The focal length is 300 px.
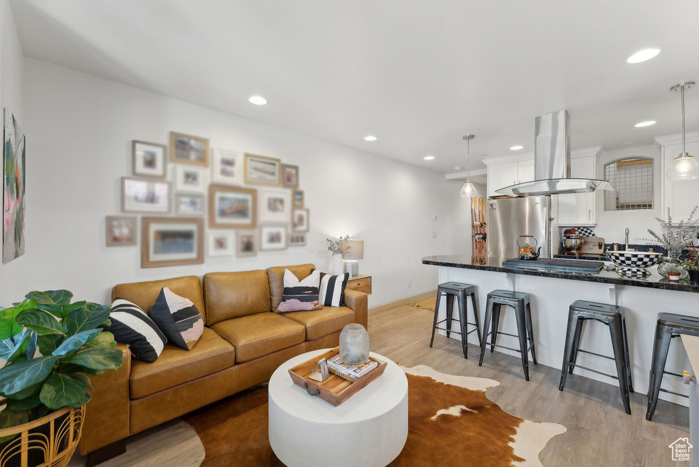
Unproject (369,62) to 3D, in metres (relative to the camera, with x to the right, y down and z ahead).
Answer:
(0.15, -1.25, 2.18)

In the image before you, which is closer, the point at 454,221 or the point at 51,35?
the point at 51,35

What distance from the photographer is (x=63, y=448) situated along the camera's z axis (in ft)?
3.93

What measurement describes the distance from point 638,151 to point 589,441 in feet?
14.6

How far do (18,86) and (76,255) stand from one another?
3.91ft

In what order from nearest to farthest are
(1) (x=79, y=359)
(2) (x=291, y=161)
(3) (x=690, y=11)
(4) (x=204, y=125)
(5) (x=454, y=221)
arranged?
(1) (x=79, y=359) → (3) (x=690, y=11) → (4) (x=204, y=125) → (2) (x=291, y=161) → (5) (x=454, y=221)

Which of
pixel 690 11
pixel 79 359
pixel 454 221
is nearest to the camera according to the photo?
pixel 79 359

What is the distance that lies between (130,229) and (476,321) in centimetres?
350

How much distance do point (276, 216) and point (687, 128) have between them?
4.98 meters

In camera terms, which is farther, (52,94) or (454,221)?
(454,221)

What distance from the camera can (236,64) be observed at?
2.23m

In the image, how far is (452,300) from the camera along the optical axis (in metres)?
3.57

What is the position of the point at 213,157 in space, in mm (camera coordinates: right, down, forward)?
(-1396, -780, 3057)

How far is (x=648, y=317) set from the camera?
2400 mm

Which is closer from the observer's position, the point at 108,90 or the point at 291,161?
the point at 108,90

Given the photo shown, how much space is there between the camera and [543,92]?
263 centimetres

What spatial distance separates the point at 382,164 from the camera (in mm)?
4973

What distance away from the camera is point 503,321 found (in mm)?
3215

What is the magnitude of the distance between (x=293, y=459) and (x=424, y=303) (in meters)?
4.12

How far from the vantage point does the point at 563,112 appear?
302 cm

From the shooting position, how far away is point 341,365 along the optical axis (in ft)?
6.04

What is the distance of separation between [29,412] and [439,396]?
7.75 feet

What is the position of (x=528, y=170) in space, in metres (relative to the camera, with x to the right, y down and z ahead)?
(2.81, -0.99, 4.68)
